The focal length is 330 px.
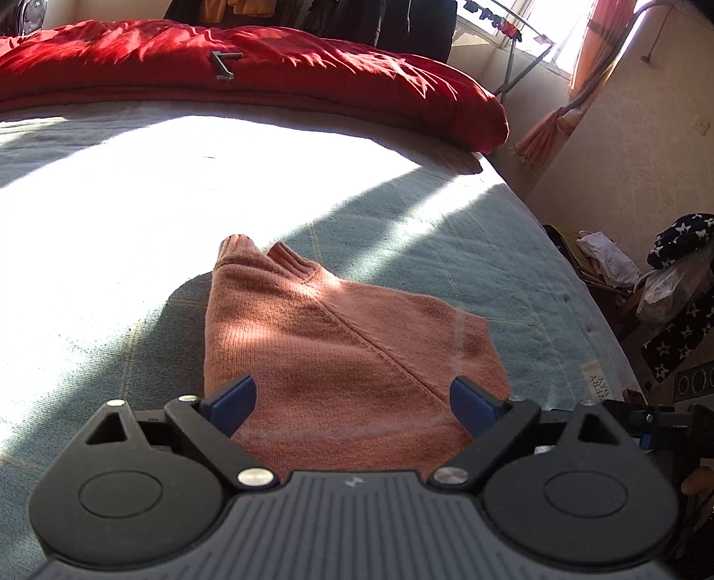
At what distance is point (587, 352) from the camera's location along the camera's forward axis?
42.5cm

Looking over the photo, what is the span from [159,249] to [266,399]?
0.195 m

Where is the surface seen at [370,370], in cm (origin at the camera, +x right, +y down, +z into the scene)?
(1.1, 4.4, 20.8)

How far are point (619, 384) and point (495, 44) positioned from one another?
2.702 m

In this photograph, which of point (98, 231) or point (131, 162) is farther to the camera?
point (131, 162)

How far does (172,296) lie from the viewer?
245mm

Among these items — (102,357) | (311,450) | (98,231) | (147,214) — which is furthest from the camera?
(147,214)

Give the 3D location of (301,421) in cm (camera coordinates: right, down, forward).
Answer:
(-2.8, 6.5, 17.1)

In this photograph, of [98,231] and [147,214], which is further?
[147,214]

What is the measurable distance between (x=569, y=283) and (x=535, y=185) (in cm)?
145.2

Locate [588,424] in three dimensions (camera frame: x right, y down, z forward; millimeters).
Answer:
(67, 35, 73)

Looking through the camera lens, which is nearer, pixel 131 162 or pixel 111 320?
pixel 111 320

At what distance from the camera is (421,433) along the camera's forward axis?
18.9 centimetres

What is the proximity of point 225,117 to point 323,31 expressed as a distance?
3.871ft

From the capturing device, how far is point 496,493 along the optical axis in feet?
0.171

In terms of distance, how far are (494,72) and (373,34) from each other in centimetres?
151.5

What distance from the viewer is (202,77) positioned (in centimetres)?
50.1

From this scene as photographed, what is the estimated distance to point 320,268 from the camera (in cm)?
28.4

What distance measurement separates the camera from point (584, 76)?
1177mm

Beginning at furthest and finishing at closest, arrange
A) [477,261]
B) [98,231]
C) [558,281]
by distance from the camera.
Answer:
[558,281] → [477,261] → [98,231]

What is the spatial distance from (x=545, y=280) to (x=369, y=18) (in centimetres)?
125.6

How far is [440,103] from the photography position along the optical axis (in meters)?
0.694

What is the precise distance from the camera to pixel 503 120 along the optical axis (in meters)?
0.769
